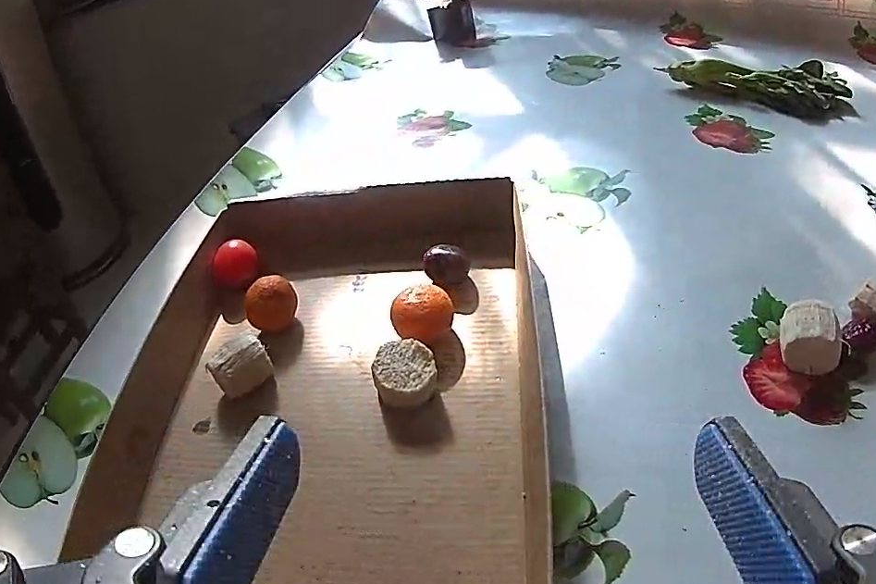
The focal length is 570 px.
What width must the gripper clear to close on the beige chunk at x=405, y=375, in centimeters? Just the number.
3.0
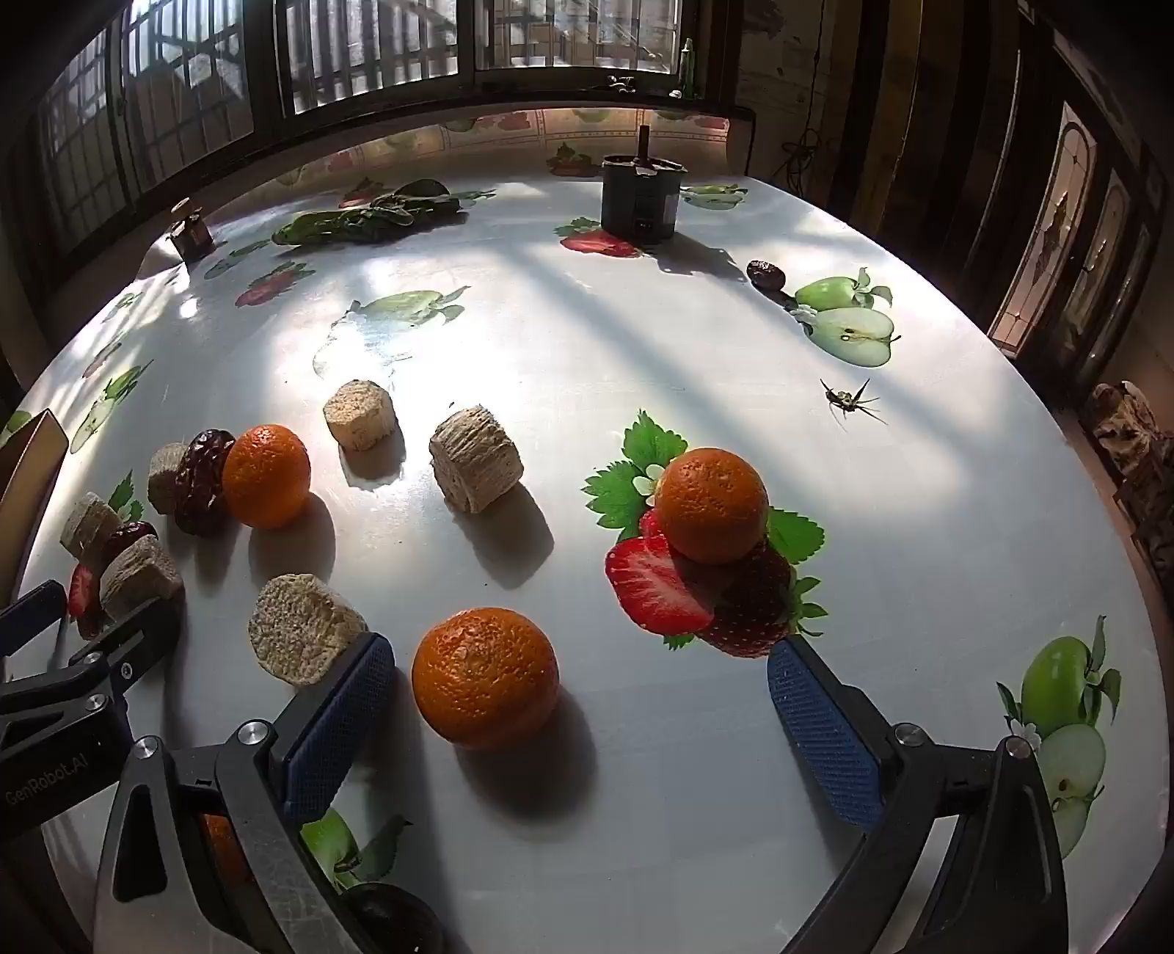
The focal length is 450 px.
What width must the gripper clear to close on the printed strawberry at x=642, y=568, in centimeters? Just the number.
2.0
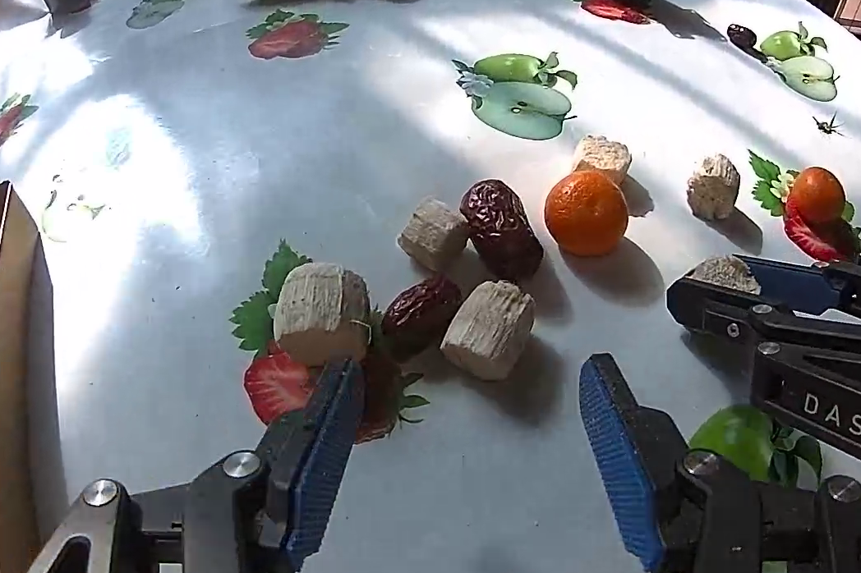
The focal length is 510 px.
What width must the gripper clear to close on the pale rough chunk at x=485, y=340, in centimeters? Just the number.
2.6
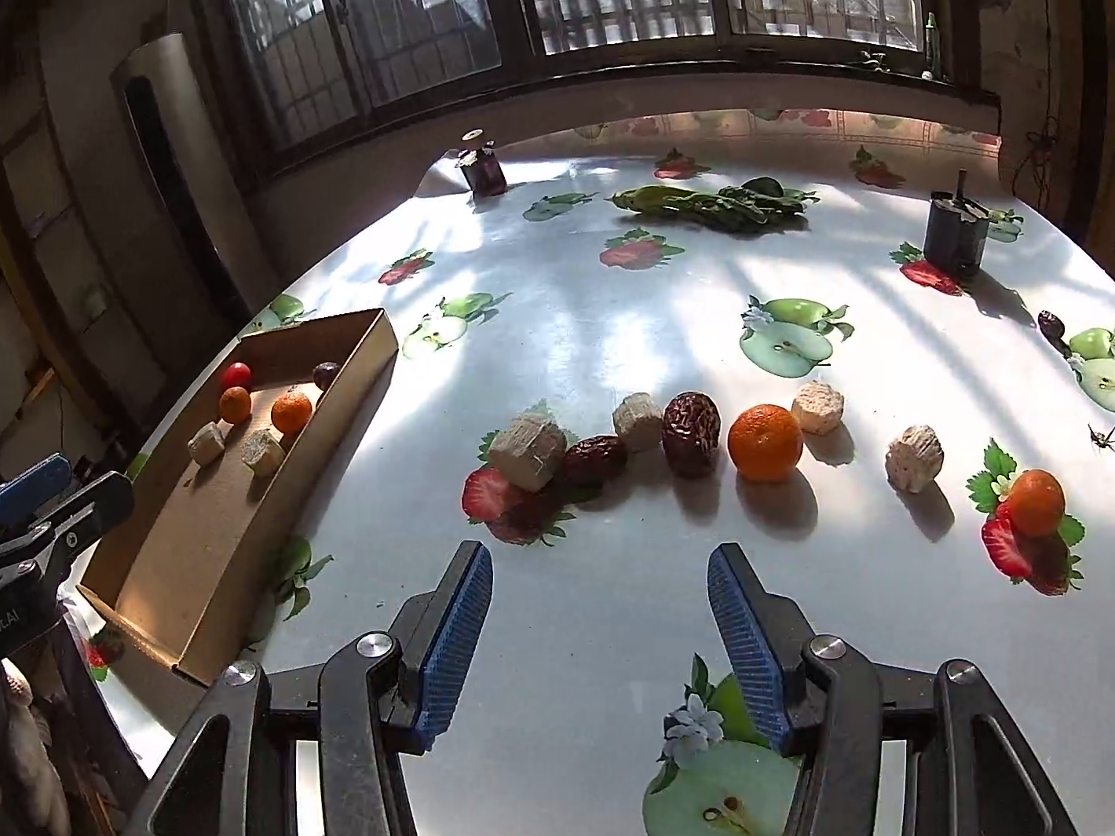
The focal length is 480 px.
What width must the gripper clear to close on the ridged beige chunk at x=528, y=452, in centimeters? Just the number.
3.1
